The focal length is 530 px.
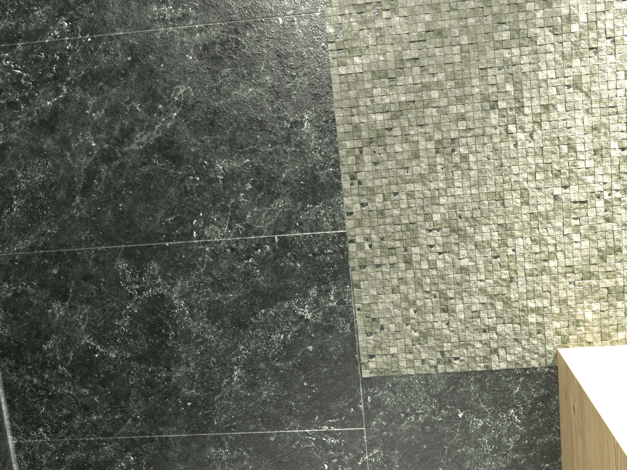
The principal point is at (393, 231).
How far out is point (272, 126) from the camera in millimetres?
1377

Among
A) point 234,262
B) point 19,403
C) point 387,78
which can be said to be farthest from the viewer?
point 19,403

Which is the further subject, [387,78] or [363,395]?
[363,395]

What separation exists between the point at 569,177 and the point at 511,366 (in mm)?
516

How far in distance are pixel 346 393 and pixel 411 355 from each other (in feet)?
0.68

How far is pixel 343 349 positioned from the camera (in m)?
1.44

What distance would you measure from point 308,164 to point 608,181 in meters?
0.76

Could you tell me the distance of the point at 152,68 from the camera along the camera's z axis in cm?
138

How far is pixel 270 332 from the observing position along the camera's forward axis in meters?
1.45

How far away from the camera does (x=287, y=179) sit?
4.57ft

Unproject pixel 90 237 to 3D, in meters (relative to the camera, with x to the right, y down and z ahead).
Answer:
(-0.82, 0.02, 1.45)

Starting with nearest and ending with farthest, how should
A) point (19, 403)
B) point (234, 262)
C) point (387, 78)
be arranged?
point (387, 78) → point (234, 262) → point (19, 403)

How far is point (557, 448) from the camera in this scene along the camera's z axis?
144 centimetres

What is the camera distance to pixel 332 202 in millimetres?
1392

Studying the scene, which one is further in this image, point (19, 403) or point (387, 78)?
point (19, 403)

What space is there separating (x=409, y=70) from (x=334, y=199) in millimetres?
376

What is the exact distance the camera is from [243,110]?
138 centimetres

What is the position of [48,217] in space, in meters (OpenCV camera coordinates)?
(-0.94, -0.04, 1.45)

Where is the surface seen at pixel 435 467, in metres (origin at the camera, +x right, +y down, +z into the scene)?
(0.11, 0.65, 1.47)

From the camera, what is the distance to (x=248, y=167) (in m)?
1.40

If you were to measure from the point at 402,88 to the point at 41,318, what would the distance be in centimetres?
118

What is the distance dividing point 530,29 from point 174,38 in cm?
89

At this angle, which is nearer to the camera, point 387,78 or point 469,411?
point 387,78
